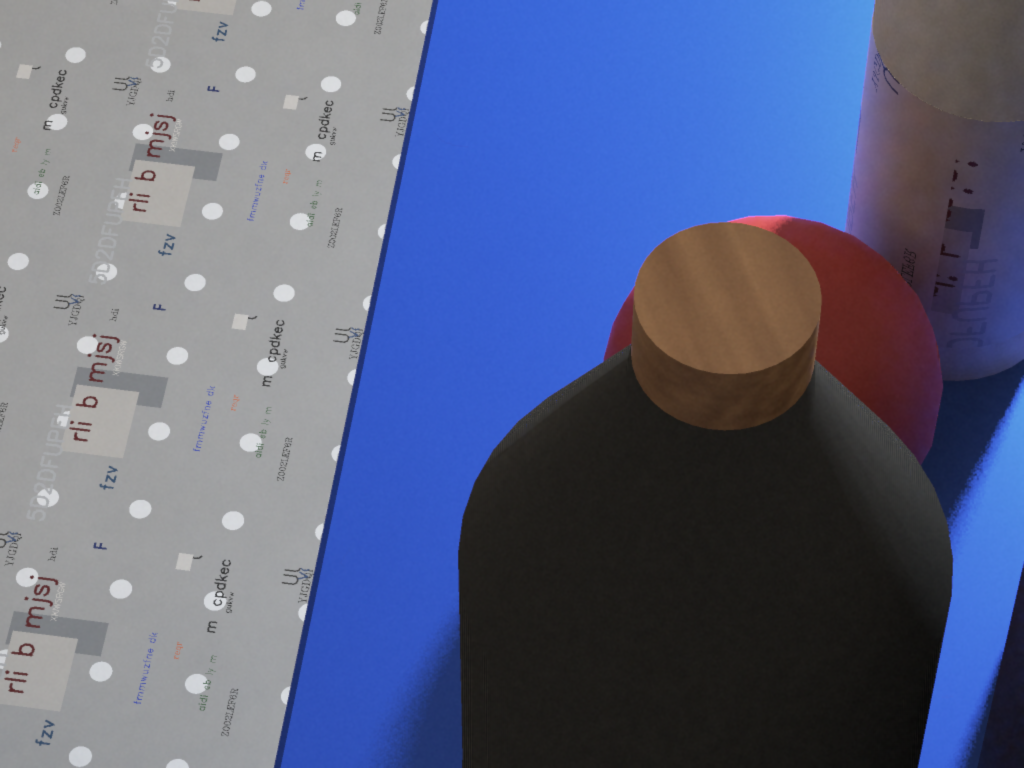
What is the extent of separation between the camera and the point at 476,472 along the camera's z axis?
924mm

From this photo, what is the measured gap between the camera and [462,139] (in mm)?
986

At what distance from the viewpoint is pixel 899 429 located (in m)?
0.86

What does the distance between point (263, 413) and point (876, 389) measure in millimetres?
1151

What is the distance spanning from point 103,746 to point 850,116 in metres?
0.97

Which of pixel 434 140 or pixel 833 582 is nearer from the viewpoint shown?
pixel 833 582

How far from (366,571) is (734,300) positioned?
349mm

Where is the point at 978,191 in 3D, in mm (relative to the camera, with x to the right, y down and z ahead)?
(114, -47, 874)

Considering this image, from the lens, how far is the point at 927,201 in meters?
0.88

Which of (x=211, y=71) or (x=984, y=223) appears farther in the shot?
(x=211, y=71)

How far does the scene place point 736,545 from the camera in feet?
1.94

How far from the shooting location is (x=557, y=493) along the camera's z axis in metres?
0.61

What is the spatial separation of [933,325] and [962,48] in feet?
0.35

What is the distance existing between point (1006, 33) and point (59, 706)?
1.14 meters

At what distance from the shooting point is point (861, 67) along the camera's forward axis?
100.1cm

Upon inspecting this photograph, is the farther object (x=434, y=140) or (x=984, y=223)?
(x=434, y=140)

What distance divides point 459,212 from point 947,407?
0.14 m

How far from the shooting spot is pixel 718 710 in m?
0.61

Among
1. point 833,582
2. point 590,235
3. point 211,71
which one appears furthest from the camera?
point 211,71

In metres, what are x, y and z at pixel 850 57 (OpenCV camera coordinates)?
(0.095, -0.091, 1.003)

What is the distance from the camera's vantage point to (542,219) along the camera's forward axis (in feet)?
3.18

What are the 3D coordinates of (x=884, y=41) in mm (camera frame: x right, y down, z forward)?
(89, -82, 856)

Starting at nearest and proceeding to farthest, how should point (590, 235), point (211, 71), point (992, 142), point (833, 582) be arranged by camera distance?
1. point (833, 582)
2. point (992, 142)
3. point (590, 235)
4. point (211, 71)
